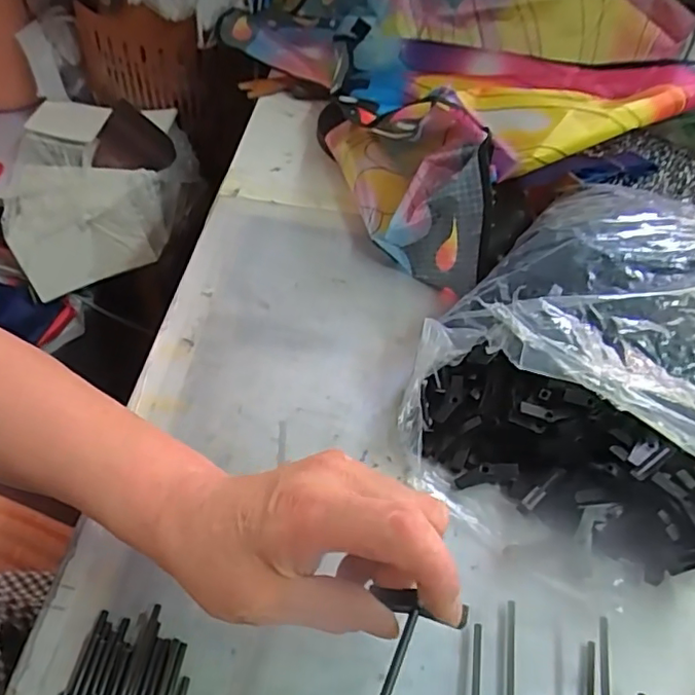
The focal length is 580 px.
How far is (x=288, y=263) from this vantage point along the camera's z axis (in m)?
0.514

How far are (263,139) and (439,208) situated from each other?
0.285 metres

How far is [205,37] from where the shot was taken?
0.791m

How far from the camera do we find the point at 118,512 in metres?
0.259

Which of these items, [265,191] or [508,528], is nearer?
[508,528]

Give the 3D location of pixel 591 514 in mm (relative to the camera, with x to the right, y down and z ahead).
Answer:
(152, 106, 369)

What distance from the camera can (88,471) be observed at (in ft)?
0.869

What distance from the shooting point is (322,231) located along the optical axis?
1.817 ft

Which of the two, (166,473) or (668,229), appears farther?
(668,229)

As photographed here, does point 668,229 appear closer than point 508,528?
No

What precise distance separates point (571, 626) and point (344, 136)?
18.55 inches

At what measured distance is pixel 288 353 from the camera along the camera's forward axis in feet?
1.470

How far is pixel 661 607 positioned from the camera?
1.124 feet

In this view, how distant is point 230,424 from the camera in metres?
0.405

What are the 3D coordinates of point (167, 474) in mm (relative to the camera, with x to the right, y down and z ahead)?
(-84, 59, 265)

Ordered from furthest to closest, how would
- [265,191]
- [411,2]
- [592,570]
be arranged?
1. [411,2]
2. [265,191]
3. [592,570]

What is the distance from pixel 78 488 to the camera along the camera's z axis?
269 millimetres

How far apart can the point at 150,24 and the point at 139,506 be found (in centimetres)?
75.1

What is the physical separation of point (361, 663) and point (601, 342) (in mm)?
224

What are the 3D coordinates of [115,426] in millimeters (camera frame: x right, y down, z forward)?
(-118, 40, 290)

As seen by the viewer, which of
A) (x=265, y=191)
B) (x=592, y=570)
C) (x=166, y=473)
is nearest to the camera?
(x=166, y=473)

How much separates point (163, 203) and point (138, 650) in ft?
2.362

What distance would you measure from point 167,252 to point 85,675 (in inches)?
27.59
